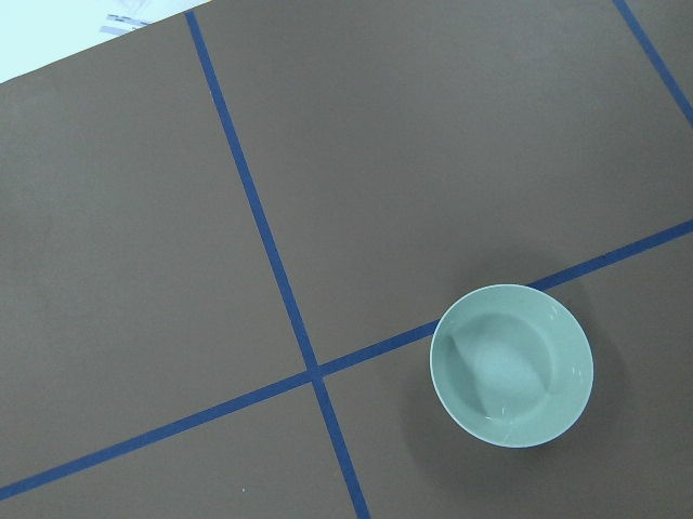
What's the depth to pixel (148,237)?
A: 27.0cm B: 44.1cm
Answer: B
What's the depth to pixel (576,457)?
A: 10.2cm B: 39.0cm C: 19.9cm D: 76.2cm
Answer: B
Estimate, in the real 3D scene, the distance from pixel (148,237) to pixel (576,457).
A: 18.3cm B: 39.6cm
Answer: B
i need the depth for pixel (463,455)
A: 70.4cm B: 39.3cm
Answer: B
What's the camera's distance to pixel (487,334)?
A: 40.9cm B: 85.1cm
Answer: A
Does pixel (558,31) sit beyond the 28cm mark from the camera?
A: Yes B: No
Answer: A
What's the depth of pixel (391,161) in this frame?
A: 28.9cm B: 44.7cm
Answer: B
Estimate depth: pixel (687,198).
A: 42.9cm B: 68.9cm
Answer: A
